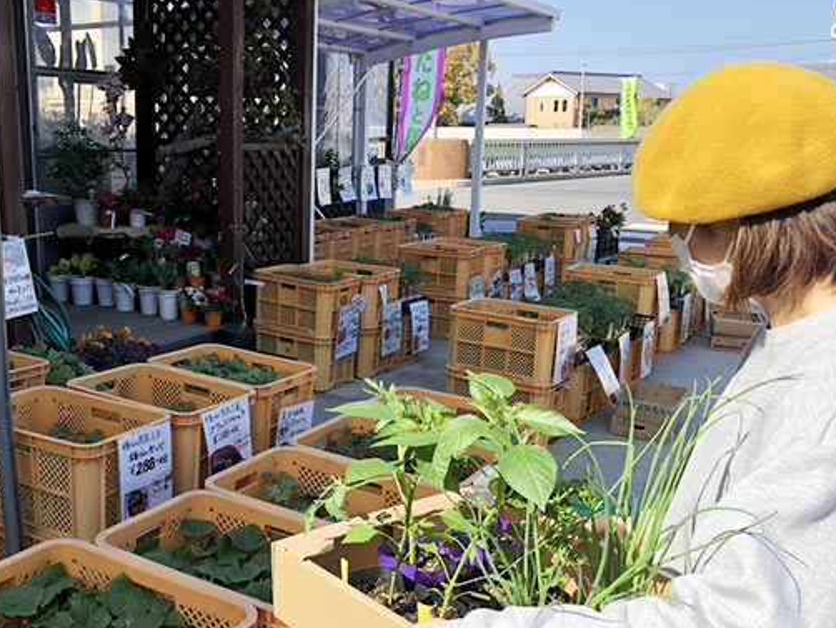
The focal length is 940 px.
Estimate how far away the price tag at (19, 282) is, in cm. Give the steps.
Opposite edges: (16, 236), (22, 316)
Physical size ≈ 31.6 cm
Size in the image = sqrt((22 - 16)^2 + (316 - 236)^2) = 80 px
Distance from the camera = focal length * physical size / size in the image = 940 * 31.6 / 80 = 371.3 cm
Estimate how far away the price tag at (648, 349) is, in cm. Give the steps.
Opposite edges: (649, 319), (646, 377)
Physical size ≈ 37.2 cm
Size in the image = sqrt((649 - 646)^2 + (377 - 319)^2) = 58 px
Distance from the camera = focal length * physical size / size in the image = 940 * 37.2 / 58 = 602.9 cm
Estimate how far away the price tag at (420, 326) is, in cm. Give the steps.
Opposite edges: (418, 299), (421, 352)
Physical size ≈ 37.2 cm
Size in the image = sqrt((421 - 418)^2 + (352 - 299)^2) = 53 px
Distance from the camera = focal length * physical size / size in the image = 940 * 37.2 / 53 = 659.8 cm
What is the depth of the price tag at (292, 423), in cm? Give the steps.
Opposite edges: (313, 401), (276, 446)
Physical size ≈ 22.4 cm
Size in the image = sqrt((313 - 276)^2 + (446 - 401)^2) = 58 px
Distance from the camera = focal length * physical size / size in the image = 940 * 22.4 / 58 = 363.0 cm
